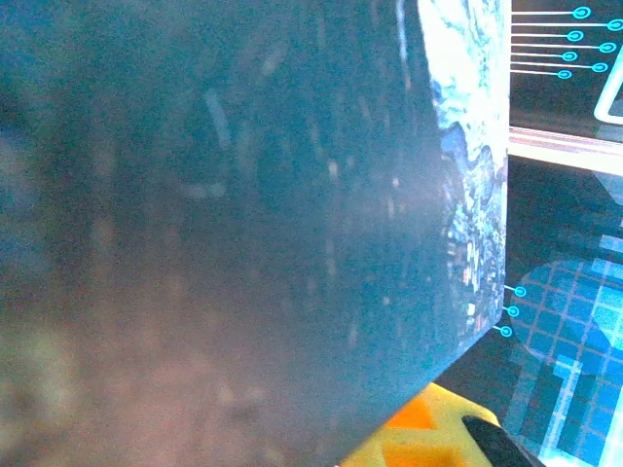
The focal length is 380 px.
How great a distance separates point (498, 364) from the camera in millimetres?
635

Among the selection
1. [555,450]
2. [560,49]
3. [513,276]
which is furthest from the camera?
[513,276]

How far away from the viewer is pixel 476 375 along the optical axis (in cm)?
64.3

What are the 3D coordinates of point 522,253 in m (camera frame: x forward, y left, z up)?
(0.675, -0.378, -0.037)

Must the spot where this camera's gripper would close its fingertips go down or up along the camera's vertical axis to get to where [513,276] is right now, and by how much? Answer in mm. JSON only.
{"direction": "down", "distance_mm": 44}

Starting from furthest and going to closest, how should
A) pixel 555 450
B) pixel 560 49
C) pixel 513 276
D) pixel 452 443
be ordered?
pixel 513 276, pixel 555 450, pixel 560 49, pixel 452 443

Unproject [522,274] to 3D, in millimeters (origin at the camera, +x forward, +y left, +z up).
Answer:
(664, -372, -74)

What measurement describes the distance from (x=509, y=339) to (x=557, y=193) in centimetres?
27.8

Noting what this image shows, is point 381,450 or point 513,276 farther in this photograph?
point 513,276

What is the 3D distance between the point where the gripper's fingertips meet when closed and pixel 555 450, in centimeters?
67.3

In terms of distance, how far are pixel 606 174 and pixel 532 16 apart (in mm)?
338

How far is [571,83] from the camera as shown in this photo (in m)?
0.56

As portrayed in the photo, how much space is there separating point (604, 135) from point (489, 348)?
1.350ft

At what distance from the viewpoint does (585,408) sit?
57.2 centimetres

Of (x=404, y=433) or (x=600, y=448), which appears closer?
(x=404, y=433)

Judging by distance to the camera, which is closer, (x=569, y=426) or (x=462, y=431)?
(x=462, y=431)

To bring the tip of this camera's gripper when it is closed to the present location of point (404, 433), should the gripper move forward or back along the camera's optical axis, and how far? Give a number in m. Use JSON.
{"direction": "back", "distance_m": 0.036}

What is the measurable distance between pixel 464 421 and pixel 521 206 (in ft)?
2.43

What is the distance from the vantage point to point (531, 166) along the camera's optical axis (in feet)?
2.33

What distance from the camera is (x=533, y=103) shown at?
0.63 m

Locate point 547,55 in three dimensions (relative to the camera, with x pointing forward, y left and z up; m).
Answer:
(0.534, -0.337, 0.252)

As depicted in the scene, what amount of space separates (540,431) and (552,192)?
1.329 feet

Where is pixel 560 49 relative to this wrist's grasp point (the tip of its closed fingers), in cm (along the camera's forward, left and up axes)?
(42.3, -34.1, 28.7)

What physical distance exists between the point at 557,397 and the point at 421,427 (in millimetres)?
686

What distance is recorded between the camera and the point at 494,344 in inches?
25.51

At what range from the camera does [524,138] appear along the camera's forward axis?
2.315ft

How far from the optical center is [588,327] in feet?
1.98
